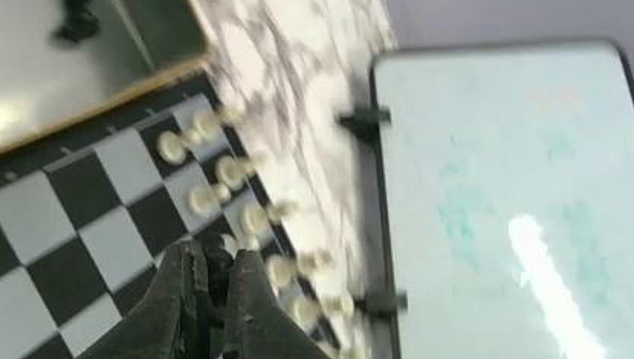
Assess if pixel (60, 228) is at a larger distance from the camera than pixel (462, 35). No
Distance between pixel (45, 31) and pixel (448, 271) please Somewhere around 32.1 cm.
Tell me the distance from the viewpoint to pixel (507, 232). Looks like 50.7 cm.
Checking: how far is pixel (448, 271) from my camera right now? 49.5 cm, roughly.
If I drew a straight line from pixel (274, 159) to pixel (462, 35), how long would it be? That's roughly 29.4 cm.
How far from the camera would you say pixel (45, 31) is? Approximately 32.7 cm.
Does pixel (274, 159) or pixel (67, 245) sit farther from the camera? It's pixel (274, 159).
